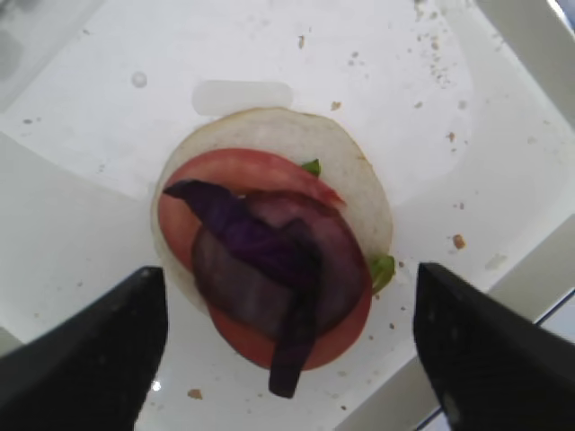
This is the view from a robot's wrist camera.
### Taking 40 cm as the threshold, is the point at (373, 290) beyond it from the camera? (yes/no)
No.

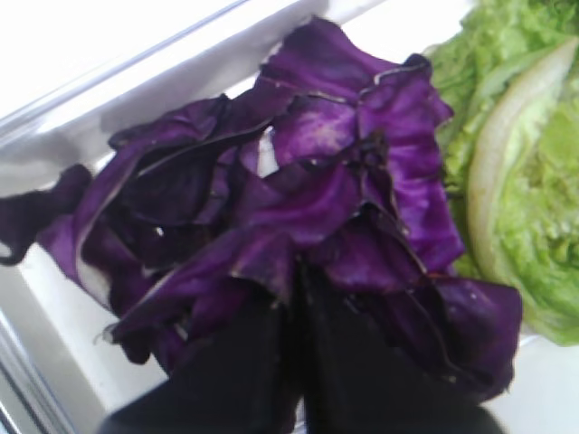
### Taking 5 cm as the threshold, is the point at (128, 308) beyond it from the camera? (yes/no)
Yes.

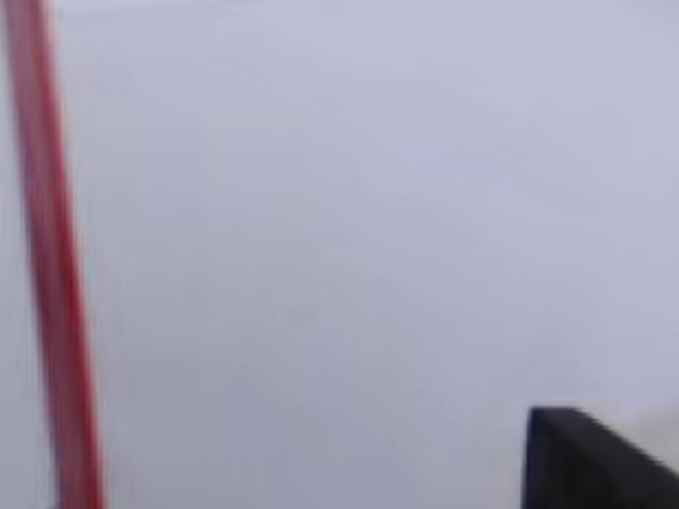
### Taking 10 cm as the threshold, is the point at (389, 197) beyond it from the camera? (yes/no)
Yes.

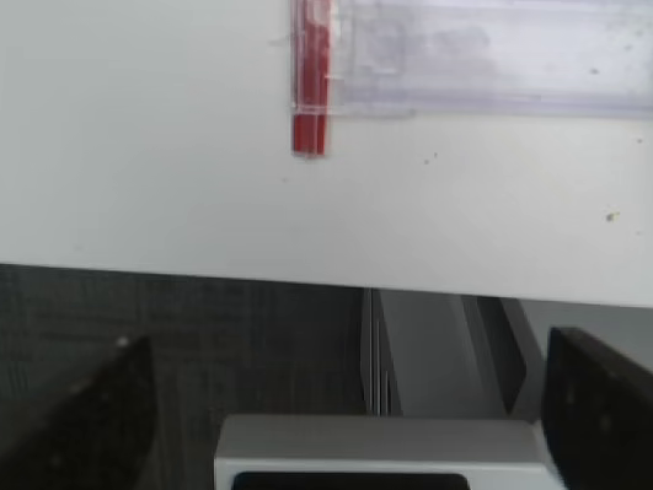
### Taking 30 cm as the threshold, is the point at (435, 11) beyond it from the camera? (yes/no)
No.

